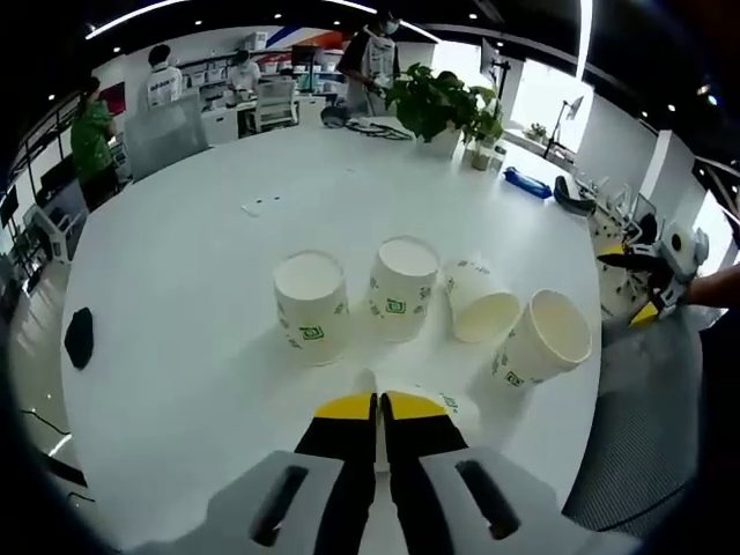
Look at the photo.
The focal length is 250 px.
> Let me know the depth of the round white table located at 185,289.
Approximately 0.249 m.
> Camera-to-spot at pixel 232,94 range?
2.285 m or so.
> is the spot at pixel 254,211 closer than 0.8 m to the camera
Reply YES or NO.
YES
> Is it more than 0.3 m from the camera to the spot at pixel 293,185? Reply YES or NO.
YES
